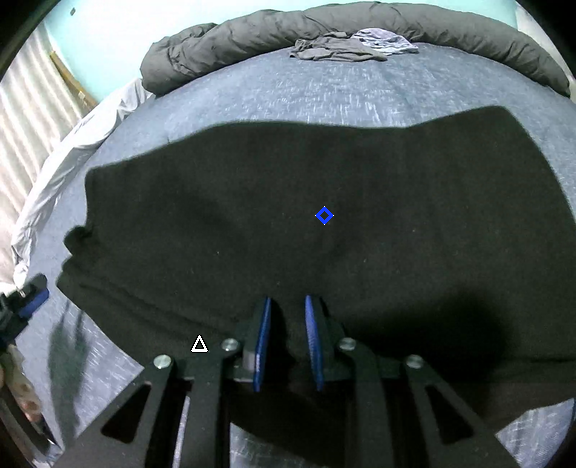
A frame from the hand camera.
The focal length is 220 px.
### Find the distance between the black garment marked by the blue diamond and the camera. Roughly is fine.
0.12m

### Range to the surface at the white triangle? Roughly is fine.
0.11m

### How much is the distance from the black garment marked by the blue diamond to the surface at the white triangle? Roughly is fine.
0.10m

